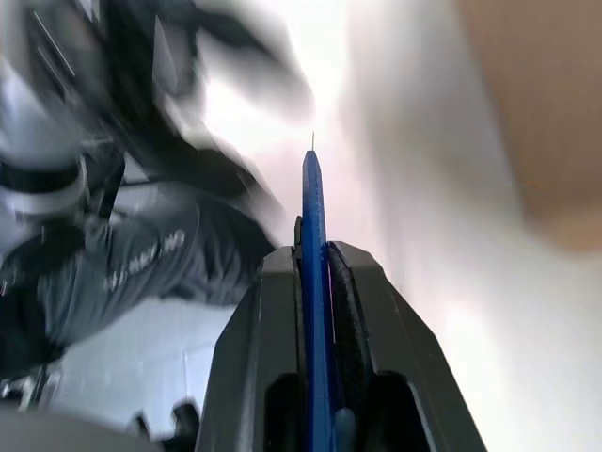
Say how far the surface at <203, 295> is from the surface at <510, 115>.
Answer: 690 mm
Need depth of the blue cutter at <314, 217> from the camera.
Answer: 100 mm
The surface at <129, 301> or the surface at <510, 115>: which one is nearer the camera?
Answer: the surface at <510, 115>
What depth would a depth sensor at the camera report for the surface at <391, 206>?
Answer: 178 mm
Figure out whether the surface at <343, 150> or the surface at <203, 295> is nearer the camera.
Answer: the surface at <343, 150>
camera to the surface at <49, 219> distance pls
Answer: 298 mm
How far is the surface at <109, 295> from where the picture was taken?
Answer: 611 mm
